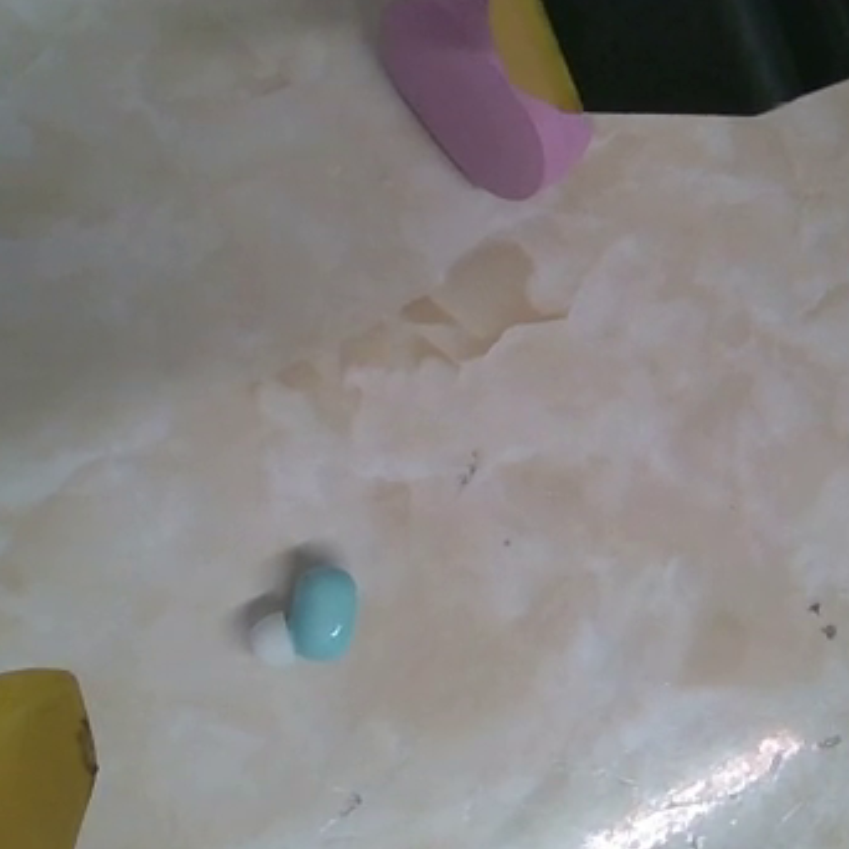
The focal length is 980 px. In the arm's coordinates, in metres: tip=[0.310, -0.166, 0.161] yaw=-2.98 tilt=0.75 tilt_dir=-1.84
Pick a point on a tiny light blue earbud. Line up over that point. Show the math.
Tiny light blue earbud: pixel (311, 611)
Where the gripper would land: (274, 643)
Error right in the image ≈ 0.007 m
Error up in the image ≈ 0.007 m
Image right, in the arm's axes = (cos(yaw), sin(yaw)) = (cos(-2.98), sin(-2.98)) = (-0.987, -0.161)
Image up, in the arm's axes = (-sin(yaw), cos(yaw)) = (0.161, -0.987)
Move = error right × image right + error up × image up = 0.007 × (-0.987, -0.161) + 0.007 × (0.161, -0.987) = (-0.006, -0.008) m
New position = tip + move = (0.310, -0.166) + (-0.006, -0.008) = (0.304, -0.174) m
Distance to move = √((-0.006)² + (-0.008)²) = 0.010 m
Lined up to begin with (within 0.02 m)? 0.010 < 0.02, so yes
